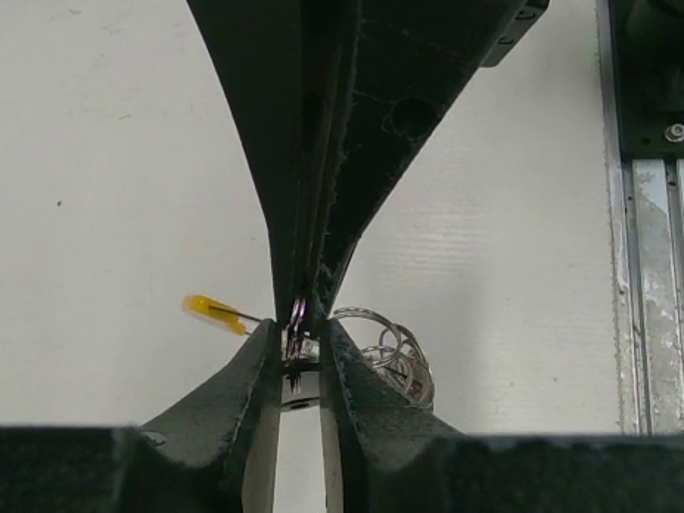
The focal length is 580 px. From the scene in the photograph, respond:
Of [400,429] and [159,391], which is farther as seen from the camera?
[159,391]

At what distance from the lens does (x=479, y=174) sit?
0.460 metres

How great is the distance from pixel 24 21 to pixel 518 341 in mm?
580

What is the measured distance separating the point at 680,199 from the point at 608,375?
142 mm

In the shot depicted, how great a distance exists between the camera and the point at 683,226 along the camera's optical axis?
42.7 cm

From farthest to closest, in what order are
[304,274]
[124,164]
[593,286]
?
[124,164] > [593,286] > [304,274]

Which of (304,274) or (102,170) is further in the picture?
(102,170)

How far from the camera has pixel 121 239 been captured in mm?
493

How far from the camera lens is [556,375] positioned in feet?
1.341

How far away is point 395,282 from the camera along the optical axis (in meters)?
0.445

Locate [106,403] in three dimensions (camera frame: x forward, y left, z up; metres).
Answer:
(0.452, 0.190, -0.118)

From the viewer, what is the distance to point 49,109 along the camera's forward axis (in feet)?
1.798

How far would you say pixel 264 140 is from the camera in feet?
0.361

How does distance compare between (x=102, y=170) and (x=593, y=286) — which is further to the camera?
(x=102, y=170)

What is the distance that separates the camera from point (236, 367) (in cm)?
10.7

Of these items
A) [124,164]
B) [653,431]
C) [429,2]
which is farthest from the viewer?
[124,164]

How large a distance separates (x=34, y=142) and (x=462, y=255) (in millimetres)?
414

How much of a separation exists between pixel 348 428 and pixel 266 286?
1.263 ft

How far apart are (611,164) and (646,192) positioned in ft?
0.106

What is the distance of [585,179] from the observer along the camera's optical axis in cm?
44.6

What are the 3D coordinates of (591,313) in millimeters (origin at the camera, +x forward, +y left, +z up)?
(417, -175, -40)

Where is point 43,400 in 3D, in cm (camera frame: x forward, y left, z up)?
(46.1, 24.8, -12.0)

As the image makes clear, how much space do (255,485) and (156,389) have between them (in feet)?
1.311
